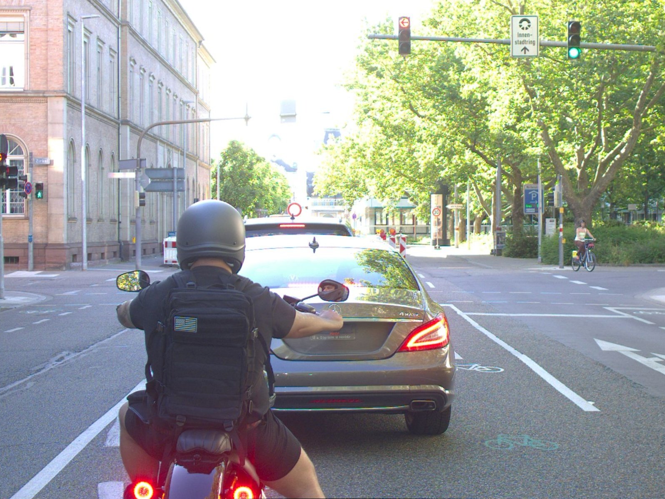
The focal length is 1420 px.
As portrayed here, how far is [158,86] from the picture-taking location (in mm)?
67252

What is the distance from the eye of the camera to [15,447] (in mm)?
9991

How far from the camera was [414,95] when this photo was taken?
3072 inches

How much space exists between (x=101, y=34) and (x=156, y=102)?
13054mm

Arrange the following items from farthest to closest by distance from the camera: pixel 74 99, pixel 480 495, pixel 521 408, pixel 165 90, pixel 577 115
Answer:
pixel 165 90 → pixel 577 115 → pixel 74 99 → pixel 521 408 → pixel 480 495

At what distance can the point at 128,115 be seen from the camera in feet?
193

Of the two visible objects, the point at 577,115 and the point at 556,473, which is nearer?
the point at 556,473

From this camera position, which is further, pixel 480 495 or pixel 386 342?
pixel 386 342

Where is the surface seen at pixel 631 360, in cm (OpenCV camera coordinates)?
(347, 128, 1652)

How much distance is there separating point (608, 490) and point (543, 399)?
424 centimetres

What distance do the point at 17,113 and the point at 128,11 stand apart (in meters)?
12.8

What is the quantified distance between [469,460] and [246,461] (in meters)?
4.39

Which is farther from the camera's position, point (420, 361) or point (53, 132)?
point (53, 132)

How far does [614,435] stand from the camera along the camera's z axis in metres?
10.5

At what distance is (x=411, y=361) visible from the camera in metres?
9.28

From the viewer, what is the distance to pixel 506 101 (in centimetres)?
5745

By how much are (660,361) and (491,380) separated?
11.0 feet

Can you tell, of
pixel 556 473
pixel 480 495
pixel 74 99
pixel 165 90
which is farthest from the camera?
pixel 165 90

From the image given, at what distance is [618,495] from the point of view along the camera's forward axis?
8.21 metres

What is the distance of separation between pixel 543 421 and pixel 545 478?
2429 mm

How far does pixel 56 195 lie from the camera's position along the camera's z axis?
48.2m

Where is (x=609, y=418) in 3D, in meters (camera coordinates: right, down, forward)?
(2.22, 1.34, 11.40)

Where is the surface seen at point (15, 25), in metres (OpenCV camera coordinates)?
(-10.78, -7.55, 48.52)
